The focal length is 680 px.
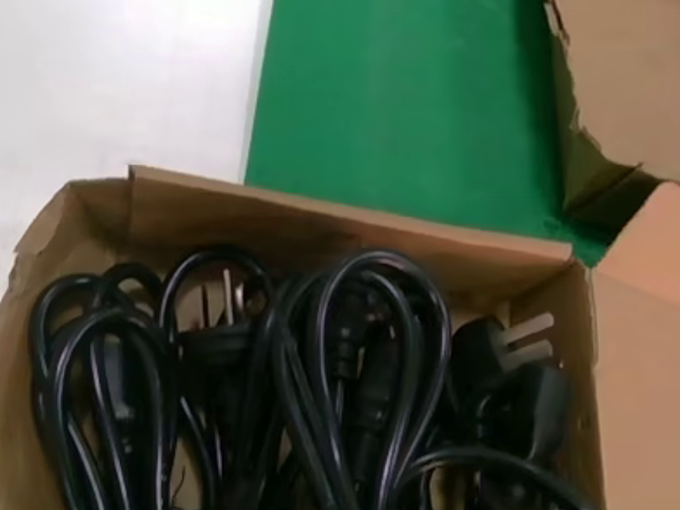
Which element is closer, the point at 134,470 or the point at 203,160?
the point at 134,470

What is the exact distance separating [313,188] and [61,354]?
0.143 meters

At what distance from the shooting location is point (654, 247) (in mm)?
292

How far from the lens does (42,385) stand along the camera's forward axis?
0.710 feet

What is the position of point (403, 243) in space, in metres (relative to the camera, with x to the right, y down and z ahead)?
(0.024, -0.004, 0.263)

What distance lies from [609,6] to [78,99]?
32.8 centimetres

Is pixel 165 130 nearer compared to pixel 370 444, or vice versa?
pixel 370 444

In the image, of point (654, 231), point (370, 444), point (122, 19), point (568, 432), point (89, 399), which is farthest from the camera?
point (122, 19)

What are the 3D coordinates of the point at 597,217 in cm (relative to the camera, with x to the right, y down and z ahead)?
(12.9, -1.9, 34.4)

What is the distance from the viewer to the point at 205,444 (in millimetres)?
240

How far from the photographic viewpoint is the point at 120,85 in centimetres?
31.2

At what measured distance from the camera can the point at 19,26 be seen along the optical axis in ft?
1.012

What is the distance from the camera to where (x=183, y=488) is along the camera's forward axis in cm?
24.3

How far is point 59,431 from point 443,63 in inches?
10.63

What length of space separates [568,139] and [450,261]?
0.366 ft

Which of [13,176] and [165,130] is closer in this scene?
[13,176]

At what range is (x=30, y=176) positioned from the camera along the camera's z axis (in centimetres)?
28.2

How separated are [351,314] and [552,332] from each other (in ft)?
0.375

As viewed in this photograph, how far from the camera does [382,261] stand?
19.2 cm

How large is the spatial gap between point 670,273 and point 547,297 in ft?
0.188

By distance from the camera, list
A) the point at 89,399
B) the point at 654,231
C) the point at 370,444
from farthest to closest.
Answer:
the point at 654,231 > the point at 89,399 > the point at 370,444

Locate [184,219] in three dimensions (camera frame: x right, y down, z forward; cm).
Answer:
(-5.7, -1.3, 25.0)

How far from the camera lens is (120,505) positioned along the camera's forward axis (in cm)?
21.3
